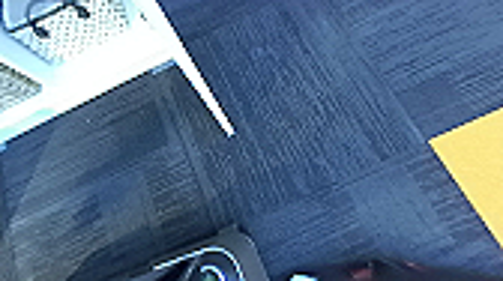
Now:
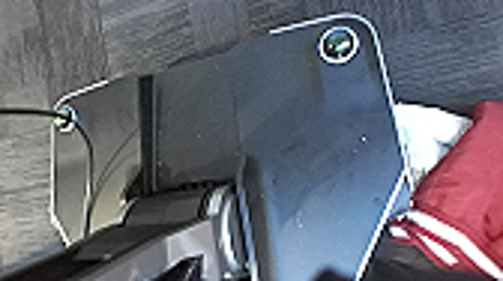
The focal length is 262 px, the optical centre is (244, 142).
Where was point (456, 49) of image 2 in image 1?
[327, 213]
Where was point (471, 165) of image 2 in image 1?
out of view
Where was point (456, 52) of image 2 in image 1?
[327, 215]
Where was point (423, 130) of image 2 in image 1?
out of view
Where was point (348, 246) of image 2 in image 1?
out of view
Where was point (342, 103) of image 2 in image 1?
out of view
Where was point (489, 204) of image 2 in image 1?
out of view
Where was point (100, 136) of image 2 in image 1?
out of view
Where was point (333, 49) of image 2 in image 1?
out of view
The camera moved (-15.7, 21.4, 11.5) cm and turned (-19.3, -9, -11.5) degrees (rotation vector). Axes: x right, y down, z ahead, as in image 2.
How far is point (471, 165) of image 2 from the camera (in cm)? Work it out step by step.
In image 1: out of view, so can't triangulate
Depth ≈ 46.6 cm
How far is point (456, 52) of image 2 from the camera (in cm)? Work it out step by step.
In image 1: (327, 215)
Lens distortion: small
Corrected for the turn = (327, 215) rotated by (19.3, 9, 11.5) degrees = (362, 146)
Disparity in x = 362 − 456 = -94 px
Pixels from centre = 362 − 244 = 118 px
Depth = (focal length × move right − pixels from centre × move ahead) / disparity = (262 × (-15.7) − 118 × 11.5) / (-94) = (-4113.4 − 1357) / (-94) = -5470.4 / (-94) = 58.2 cm
